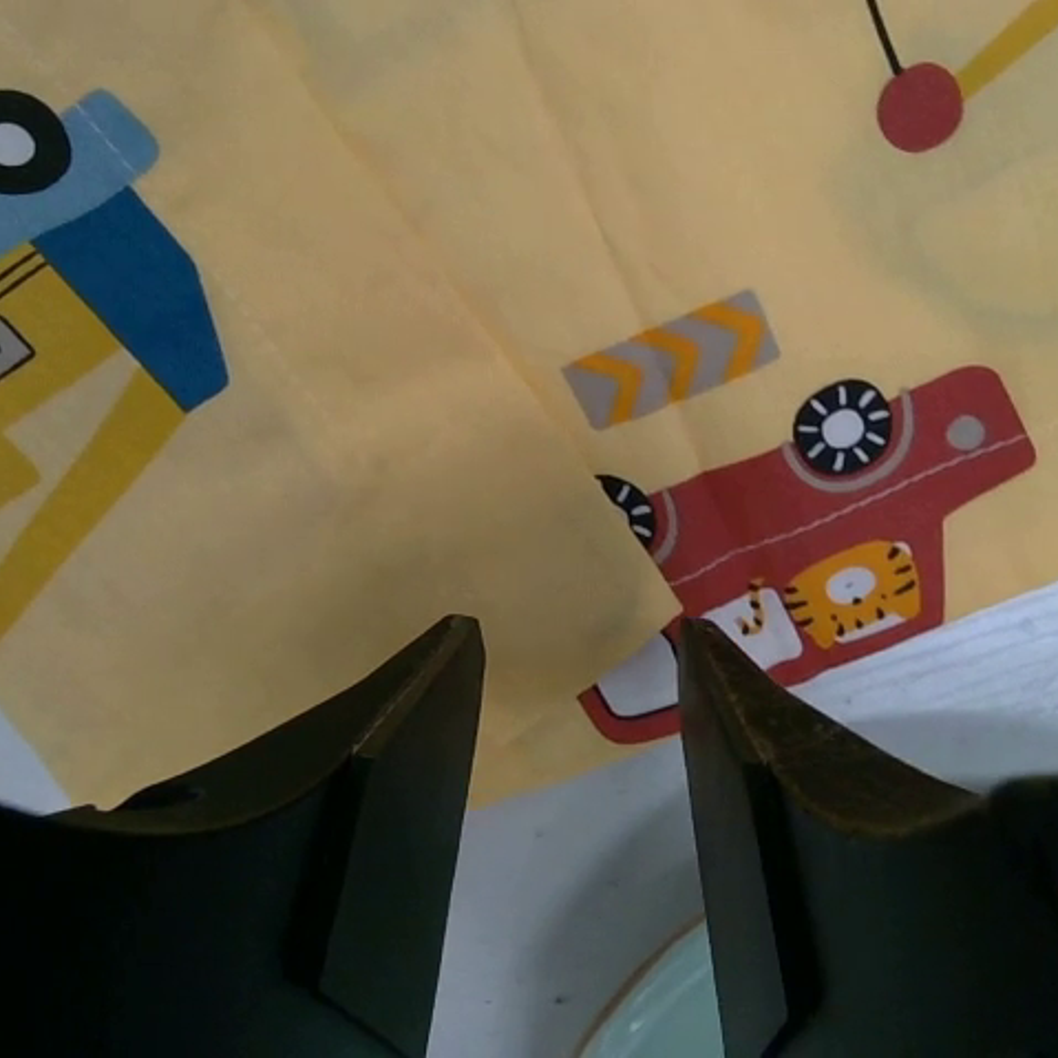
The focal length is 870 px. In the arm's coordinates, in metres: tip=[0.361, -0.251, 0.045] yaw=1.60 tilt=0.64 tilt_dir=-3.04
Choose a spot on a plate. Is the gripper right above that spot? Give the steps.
Plate: at (661, 1014)
Spot straight below the gripper: (585, 590)
Error right in the picture ≈ 0.016 m
Error up in the picture ≈ -0.105 m
Picture right, in the arm's axes = (cos(yaw), sin(yaw)) = (cos(1.60), sin(1.60)) = (-0.029, 1.000)
Picture up, in the arm's axes = (-sin(yaw), cos(yaw)) = (-1.000, -0.029)
Move = error right * picture right + error up * picture up = 0.016 * (-0.029, 1.000) + (-0.105) * (-1.000, -0.029) = (0.105, 0.019) m
Goal = tip + move = (0.361, -0.251) + (0.105, 0.019) = (0.466, -0.232) m
Length of the move = sqrt(0.105^2 + 0.019^2) = 0.107 m
Lined up (within 0.02 m)? 0.107 >= 0.02, so no
